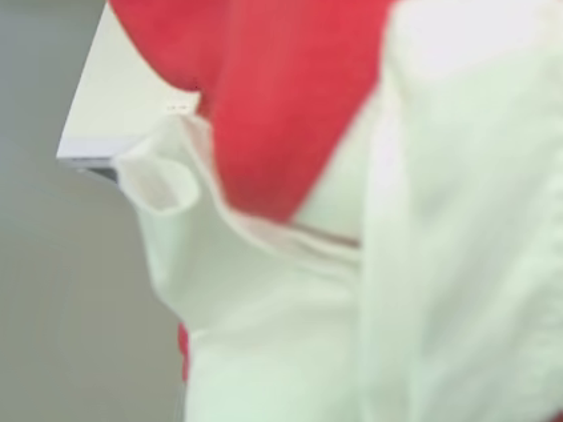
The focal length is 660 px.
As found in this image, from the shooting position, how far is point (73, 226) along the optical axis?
94.5cm

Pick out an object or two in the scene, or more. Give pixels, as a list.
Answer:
- garment (481,148)

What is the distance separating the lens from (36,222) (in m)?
0.98

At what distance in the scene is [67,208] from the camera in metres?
0.96

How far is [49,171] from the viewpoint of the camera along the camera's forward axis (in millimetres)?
1001

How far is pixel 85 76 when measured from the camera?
74.0cm

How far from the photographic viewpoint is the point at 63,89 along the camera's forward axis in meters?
1.04
